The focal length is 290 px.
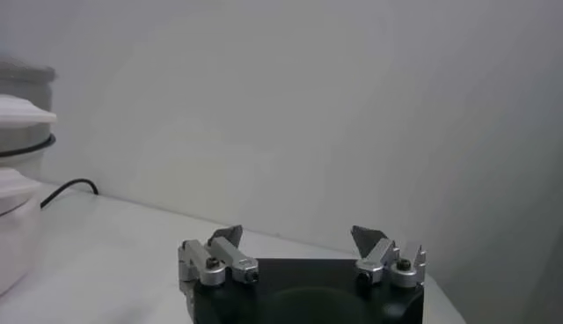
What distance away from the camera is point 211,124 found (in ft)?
1.717

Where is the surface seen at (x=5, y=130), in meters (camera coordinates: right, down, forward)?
(-0.234, -0.027, 0.240)

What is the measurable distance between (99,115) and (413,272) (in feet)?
1.948

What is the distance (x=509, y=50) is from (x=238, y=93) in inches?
17.64

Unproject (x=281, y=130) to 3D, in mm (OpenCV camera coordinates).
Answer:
(-7, -58, 513)

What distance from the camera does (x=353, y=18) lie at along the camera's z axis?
471 millimetres

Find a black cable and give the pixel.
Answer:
(81, 180)

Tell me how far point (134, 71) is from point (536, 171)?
72.6cm

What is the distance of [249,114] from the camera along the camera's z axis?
51.3 cm

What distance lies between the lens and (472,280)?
20.77 inches

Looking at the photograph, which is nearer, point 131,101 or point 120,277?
point 120,277

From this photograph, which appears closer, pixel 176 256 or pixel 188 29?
pixel 176 256

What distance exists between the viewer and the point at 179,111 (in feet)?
1.724

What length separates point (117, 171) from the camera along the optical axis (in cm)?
55.7

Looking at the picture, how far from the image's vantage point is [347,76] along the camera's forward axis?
487 mm

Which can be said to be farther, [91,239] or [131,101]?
[131,101]

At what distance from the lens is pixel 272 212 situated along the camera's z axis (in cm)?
54.0

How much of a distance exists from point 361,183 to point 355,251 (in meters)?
0.131
